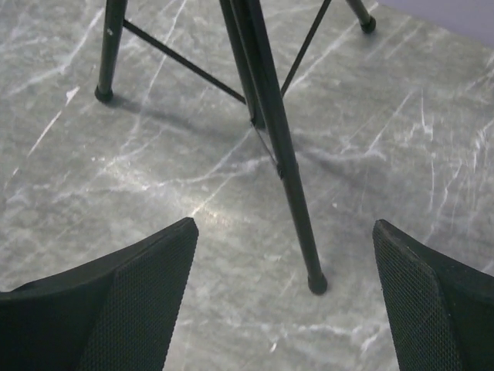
[request] How much reach is still needed along the approach axis to get level with the tripod at column 261, row 98?
(A) 73 millimeters (B) 138 millimeters
[reply] (A)
[request] Is the tripod at column 261, row 98 further left than the gripper is?
(A) No (B) Yes
[reply] (B)
